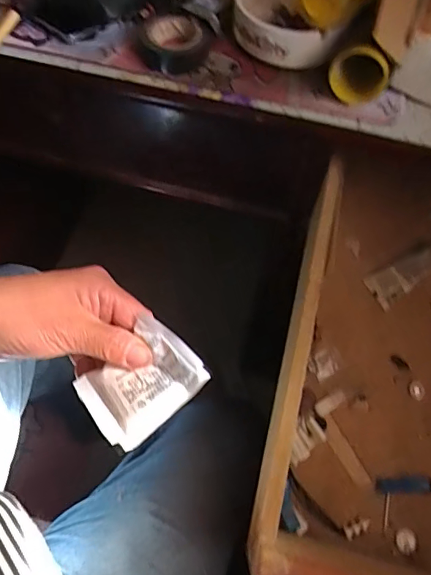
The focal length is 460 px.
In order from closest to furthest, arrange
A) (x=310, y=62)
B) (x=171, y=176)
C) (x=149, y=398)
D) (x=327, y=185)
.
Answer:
(x=149, y=398)
(x=310, y=62)
(x=327, y=185)
(x=171, y=176)

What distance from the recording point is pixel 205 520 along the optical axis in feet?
1.457

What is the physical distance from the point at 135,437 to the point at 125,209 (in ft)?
1.365

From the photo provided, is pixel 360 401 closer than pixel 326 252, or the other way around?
pixel 326 252

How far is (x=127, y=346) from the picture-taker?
284 mm

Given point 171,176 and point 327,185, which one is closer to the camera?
point 327,185

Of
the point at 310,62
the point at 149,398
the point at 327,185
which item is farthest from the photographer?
the point at 327,185

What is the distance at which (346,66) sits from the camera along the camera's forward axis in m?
0.347

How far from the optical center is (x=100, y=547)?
1.277 feet

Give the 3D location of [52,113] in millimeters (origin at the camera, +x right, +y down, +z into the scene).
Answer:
(-167, -179, 468)

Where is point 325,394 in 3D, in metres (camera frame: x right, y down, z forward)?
(0.104, 0.101, 0.432)

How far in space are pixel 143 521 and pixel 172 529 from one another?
0.089 feet

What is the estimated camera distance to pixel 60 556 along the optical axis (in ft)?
1.273

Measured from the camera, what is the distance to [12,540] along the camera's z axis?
1.021ft

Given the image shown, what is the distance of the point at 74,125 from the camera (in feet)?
1.566

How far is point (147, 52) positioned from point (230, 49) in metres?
0.069

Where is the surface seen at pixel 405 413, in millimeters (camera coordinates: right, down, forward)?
(182, 121, 438)

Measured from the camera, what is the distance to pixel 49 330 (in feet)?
0.883

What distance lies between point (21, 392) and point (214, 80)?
15.79 inches

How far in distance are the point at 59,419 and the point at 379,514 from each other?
71.4 cm

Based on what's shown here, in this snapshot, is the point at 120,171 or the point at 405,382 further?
the point at 120,171

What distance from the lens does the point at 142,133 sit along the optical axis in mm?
462

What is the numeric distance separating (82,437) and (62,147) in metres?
0.634
